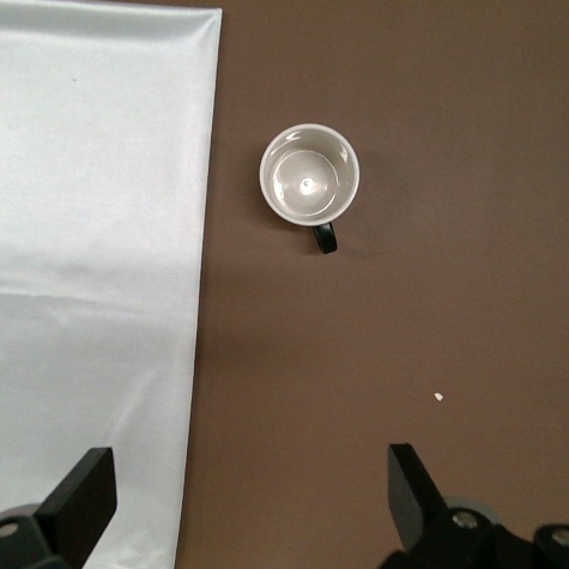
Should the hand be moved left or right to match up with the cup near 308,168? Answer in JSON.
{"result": "right"}
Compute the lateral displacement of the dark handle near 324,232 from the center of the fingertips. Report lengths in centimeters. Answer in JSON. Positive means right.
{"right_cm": 5.8}
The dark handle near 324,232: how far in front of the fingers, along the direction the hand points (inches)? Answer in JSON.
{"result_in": 13.6}
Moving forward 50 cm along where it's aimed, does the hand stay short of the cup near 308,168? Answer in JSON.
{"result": false}
